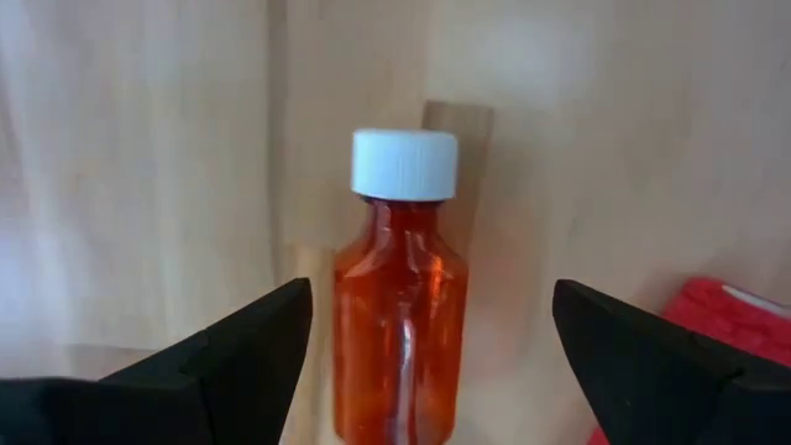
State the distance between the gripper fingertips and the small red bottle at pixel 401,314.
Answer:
1.1 centimetres, roughly.
